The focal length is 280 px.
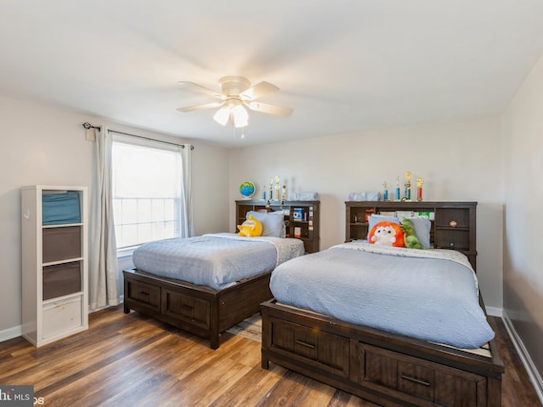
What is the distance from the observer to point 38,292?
2657mm

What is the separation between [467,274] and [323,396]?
1.41 m

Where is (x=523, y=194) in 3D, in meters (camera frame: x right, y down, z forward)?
(2.22, -0.08, 2.45)

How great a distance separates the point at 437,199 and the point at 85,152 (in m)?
4.47

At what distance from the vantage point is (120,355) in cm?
251

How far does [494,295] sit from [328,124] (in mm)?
2925

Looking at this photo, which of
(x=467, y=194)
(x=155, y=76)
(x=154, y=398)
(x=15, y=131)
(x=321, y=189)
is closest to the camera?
(x=154, y=398)

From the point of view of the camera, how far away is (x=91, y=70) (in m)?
2.21

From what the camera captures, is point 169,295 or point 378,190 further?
point 378,190

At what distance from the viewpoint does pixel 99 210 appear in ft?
11.3

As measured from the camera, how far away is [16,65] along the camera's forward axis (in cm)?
213

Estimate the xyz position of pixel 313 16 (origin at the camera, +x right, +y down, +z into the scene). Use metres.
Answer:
(0.23, -1.04, 1.55)

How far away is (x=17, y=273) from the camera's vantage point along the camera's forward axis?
288cm

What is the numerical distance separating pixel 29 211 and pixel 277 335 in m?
2.66

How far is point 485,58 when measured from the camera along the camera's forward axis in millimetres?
2005

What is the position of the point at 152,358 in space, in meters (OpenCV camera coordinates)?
(-1.04, 1.36, 2.45)

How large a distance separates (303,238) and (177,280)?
214 cm

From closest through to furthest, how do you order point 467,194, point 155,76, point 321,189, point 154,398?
point 154,398, point 155,76, point 467,194, point 321,189

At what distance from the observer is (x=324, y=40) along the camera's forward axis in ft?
5.84

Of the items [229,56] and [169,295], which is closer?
[229,56]

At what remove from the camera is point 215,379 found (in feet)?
7.09

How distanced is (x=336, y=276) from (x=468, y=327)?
809 mm
